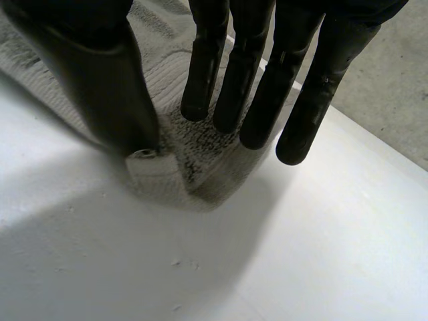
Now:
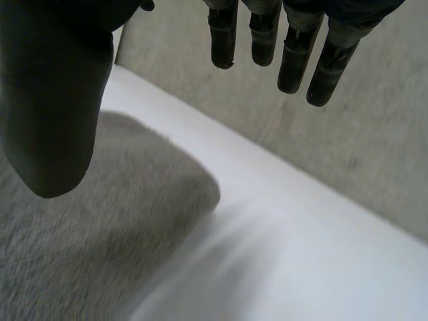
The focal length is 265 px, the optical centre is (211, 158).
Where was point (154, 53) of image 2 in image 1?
out of view
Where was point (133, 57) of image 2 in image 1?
out of view
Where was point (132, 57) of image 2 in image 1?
out of view
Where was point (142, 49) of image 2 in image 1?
out of view
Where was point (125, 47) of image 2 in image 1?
out of view
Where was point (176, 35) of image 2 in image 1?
out of view
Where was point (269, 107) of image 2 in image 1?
out of view
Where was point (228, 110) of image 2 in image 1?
out of view
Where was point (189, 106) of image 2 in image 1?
out of view
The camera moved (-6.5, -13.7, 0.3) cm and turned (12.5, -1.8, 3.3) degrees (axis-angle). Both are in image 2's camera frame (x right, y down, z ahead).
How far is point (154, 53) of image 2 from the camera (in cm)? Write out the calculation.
In image 1: out of view, so can't triangulate
Depth: about 80.2 cm
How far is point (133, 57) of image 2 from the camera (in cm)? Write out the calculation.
In image 1: out of view, so can't triangulate
Depth: about 84.8 cm
